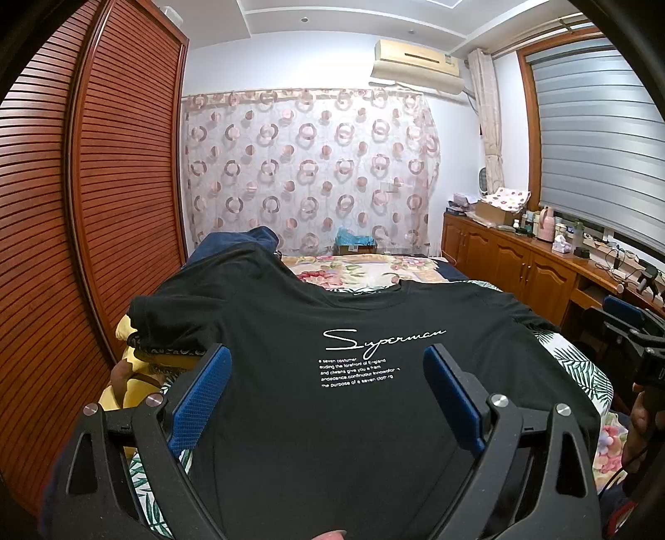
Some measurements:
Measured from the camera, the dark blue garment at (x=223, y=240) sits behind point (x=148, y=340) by 0.168 metres.
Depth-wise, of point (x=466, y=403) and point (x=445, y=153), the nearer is point (x=466, y=403).
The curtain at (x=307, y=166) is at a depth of 1.998 metres.
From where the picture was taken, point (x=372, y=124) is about 1.884 metres away.
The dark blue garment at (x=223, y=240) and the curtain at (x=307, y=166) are 1.784 metres apart.
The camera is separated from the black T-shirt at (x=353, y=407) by 0.256 metres.
